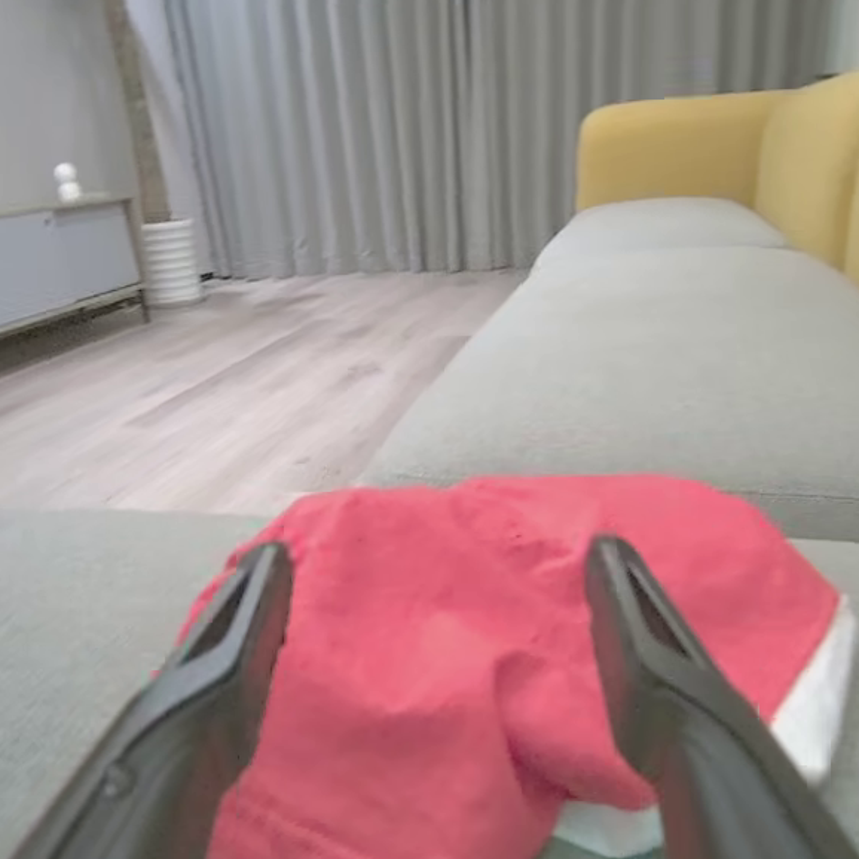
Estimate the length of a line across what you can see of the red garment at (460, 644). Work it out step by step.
True size ≈ 13.2 cm
Edges: (342, 492), (580, 799)
Size in the image = sqrt((580 - 342)^2 + (799 - 492)^2) = 388 px
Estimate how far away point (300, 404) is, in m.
1.84
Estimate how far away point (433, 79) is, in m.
3.29
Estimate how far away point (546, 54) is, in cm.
312.5
